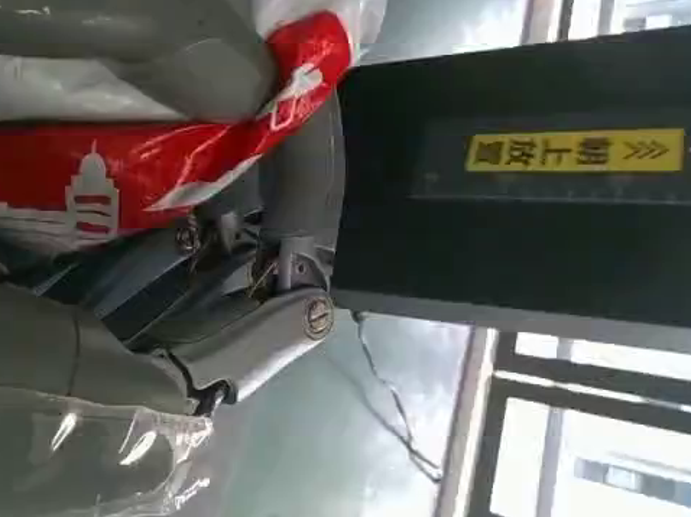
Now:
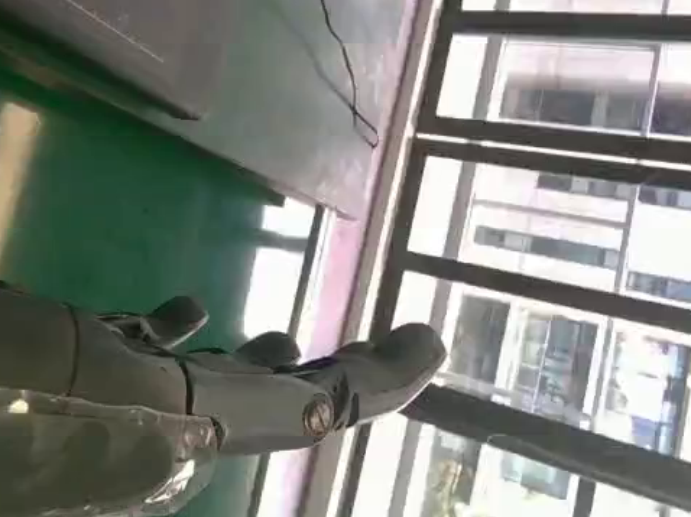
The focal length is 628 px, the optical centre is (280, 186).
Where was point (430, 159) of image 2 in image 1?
[510, 405]
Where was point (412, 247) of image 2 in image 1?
[496, 510]
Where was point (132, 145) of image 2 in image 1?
out of view
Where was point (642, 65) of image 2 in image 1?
out of view
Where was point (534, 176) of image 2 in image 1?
[639, 432]
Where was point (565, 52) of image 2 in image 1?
hidden
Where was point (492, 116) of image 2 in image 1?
[583, 357]
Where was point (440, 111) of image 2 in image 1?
[524, 348]
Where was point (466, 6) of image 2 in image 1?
hidden
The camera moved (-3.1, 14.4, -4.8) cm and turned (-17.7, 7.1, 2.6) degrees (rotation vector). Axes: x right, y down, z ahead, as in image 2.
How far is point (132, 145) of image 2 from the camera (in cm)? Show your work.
In image 1: out of view, so can't triangulate
Estimated depth ≈ 48.4 cm
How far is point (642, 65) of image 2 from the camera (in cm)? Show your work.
In image 1: out of view, so can't triangulate
Estimated depth ≈ 257.6 cm
